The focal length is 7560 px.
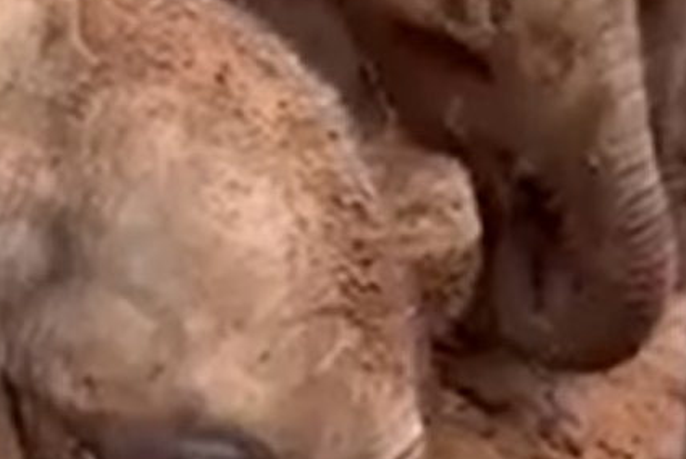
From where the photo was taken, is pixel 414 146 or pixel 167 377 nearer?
pixel 167 377

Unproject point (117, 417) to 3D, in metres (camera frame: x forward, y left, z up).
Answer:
(2.63, 0.08, -0.07)

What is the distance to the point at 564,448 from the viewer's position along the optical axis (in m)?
4.21

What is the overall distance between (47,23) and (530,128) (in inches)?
42.2

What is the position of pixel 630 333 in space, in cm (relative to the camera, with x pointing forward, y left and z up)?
(375, -14, -5)

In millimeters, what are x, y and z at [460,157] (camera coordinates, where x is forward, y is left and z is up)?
(3791, -59, 36)

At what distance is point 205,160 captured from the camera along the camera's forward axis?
2634 millimetres

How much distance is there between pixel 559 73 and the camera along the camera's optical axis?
3.69 m

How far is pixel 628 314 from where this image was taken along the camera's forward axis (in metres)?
3.72

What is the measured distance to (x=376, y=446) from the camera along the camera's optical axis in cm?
263

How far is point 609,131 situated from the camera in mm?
3644

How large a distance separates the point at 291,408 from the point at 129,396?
0.06 m

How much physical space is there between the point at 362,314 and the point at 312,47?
3.63 feet

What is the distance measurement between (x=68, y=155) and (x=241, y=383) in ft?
0.36

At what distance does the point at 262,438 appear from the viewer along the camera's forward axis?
261 cm

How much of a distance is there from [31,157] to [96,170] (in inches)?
1.0

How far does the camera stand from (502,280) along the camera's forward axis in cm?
383

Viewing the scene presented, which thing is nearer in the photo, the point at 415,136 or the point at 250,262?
the point at 250,262

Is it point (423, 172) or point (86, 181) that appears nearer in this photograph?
point (86, 181)

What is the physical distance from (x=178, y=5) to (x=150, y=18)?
0.08 ft

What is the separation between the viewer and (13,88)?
2.65 metres
